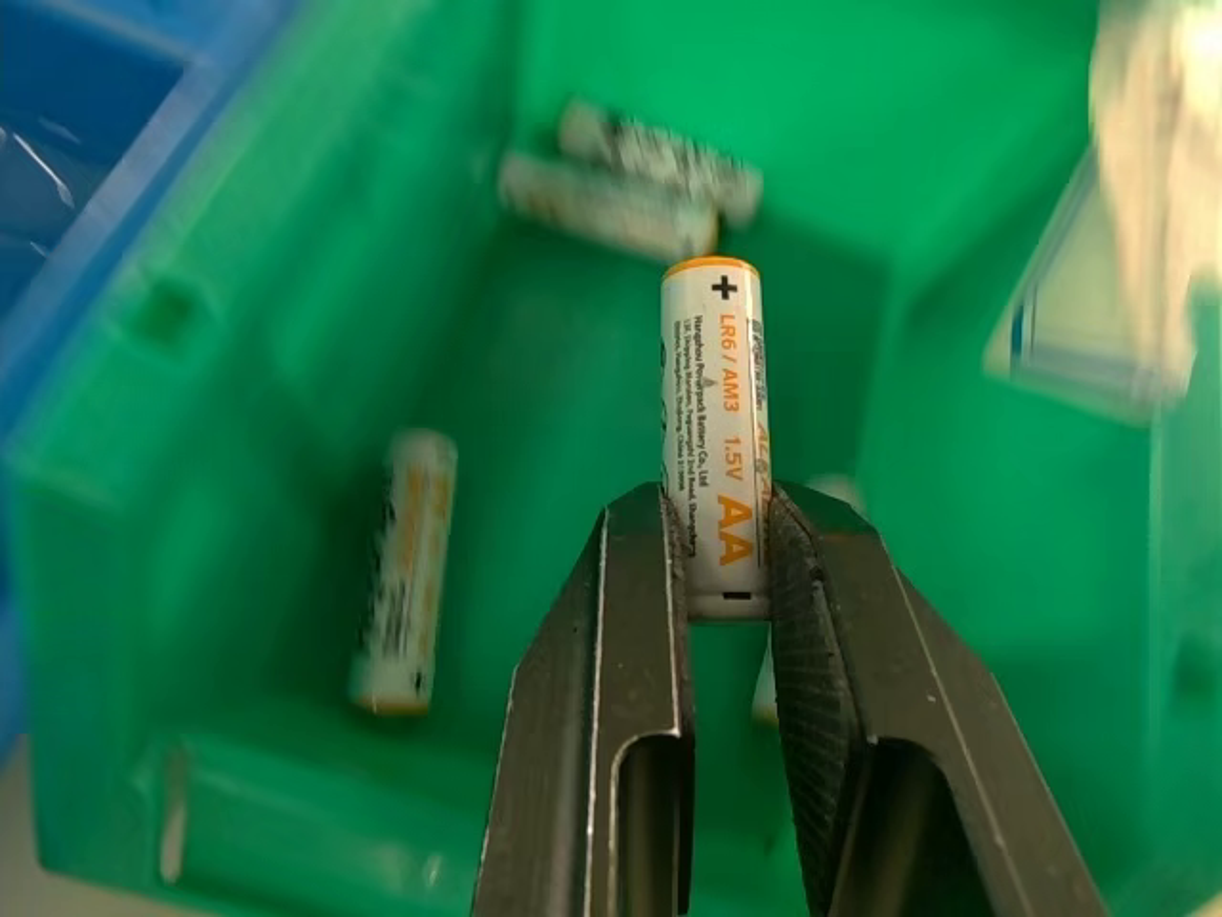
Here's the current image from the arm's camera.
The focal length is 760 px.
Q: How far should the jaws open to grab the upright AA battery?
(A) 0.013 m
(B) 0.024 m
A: (A)
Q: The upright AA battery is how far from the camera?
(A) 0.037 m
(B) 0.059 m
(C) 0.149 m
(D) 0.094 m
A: (D)
